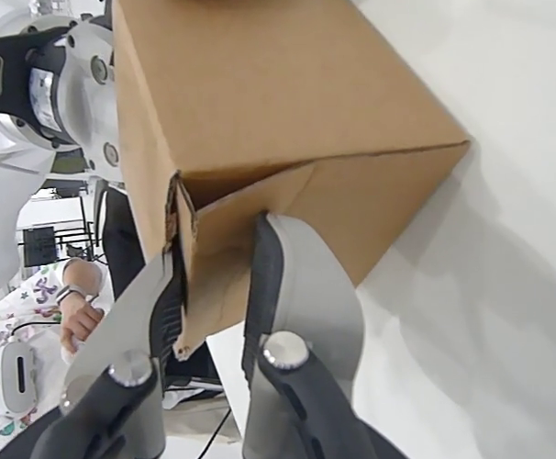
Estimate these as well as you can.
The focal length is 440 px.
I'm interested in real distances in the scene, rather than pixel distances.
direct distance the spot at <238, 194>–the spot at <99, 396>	5 centimeters
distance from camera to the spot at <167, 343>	11 centimeters
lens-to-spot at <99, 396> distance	7 centimeters
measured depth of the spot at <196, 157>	10 centimeters
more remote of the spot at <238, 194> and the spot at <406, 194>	the spot at <406, 194>
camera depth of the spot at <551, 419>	11 centimeters
